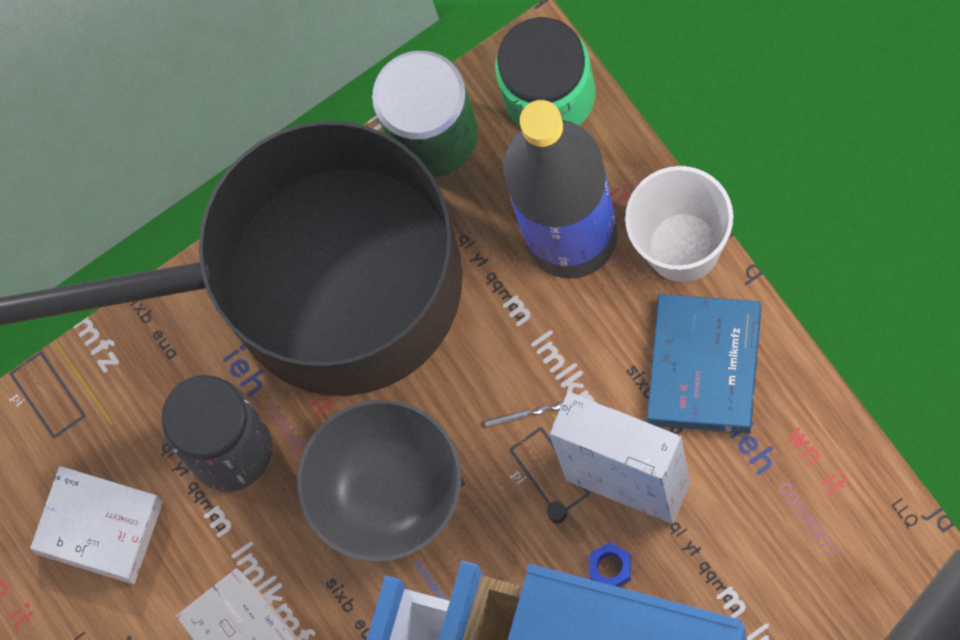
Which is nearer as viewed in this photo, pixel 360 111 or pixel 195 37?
pixel 195 37

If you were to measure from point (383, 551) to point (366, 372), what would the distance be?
14.3 centimetres

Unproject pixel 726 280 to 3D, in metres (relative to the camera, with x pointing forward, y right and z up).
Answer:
(2.733, 0.199, 0.032)

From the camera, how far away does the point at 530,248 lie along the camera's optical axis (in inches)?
106.71

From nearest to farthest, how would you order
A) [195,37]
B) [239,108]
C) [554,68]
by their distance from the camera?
[554,68] → [195,37] → [239,108]

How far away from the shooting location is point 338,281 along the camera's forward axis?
9.058ft

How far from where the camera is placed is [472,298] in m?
2.75

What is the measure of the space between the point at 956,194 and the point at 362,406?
1127 mm

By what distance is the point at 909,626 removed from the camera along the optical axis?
2.12m

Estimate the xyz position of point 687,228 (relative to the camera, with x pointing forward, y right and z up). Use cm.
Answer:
(274.3, 16.8, 7.4)

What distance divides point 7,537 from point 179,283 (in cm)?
26.5

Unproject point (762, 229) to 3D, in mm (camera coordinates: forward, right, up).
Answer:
(3629, 303, 97)

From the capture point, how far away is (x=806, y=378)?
8.876ft

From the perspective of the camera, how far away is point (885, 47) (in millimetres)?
3667

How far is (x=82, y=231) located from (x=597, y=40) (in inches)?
23.59

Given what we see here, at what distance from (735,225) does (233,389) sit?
1125mm

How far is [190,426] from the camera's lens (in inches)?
103.02

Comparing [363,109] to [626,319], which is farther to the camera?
[363,109]

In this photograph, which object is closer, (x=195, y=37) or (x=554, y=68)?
(x=554, y=68)

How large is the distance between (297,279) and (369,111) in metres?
0.96

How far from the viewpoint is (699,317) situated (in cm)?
270.1

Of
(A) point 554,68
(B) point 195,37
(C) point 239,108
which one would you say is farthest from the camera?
(C) point 239,108

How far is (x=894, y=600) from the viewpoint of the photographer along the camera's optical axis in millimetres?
2654
